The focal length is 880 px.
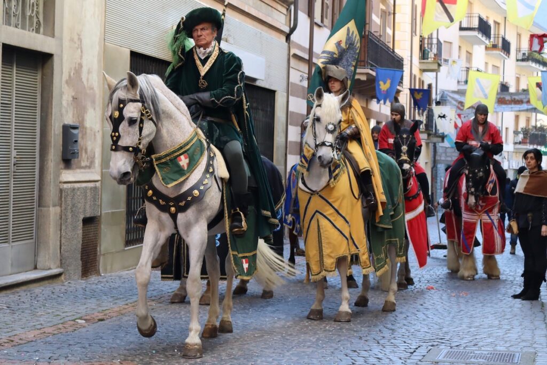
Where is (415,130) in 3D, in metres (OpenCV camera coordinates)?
(1.97, -0.72, 12.22)

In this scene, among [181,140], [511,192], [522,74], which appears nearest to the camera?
[181,140]

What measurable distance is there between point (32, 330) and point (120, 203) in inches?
186

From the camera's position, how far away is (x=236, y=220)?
749 centimetres

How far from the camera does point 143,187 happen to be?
23.0 feet

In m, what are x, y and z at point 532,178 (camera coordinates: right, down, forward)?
(3.17, -0.05, 10.75)

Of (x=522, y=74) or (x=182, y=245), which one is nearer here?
(x=182, y=245)

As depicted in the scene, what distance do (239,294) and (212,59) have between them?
12.0 feet

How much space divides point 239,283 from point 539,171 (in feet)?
12.9

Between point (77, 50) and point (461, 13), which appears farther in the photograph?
point (461, 13)

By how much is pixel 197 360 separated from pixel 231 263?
61.0 inches

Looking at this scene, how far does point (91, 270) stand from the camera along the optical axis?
11.3m

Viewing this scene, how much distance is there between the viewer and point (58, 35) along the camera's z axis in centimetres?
1056

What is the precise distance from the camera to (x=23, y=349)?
6844mm

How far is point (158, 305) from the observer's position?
9344 millimetres

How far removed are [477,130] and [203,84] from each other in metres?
6.61

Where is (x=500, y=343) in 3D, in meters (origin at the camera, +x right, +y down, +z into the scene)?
(2.00, 1.42, 7.73)

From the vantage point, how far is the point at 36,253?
10.4m

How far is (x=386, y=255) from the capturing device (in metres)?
9.80

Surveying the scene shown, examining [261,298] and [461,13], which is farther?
[461,13]

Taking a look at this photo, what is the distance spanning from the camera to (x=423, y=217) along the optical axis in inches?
477

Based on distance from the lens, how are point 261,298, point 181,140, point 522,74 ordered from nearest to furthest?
point 181,140, point 261,298, point 522,74

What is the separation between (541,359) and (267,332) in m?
2.42
